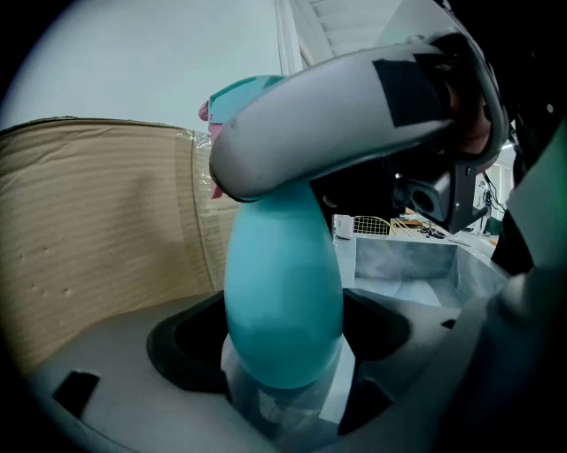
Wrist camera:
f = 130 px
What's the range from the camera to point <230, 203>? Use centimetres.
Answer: 17.2 centimetres.
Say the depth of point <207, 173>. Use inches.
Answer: 5.4 inches.
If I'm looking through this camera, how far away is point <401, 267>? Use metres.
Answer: 0.330 metres.
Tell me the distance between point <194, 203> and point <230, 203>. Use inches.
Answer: 2.0 inches.
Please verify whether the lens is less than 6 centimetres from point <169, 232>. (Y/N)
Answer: N.
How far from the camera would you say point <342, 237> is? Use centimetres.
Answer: 39.5 centimetres.
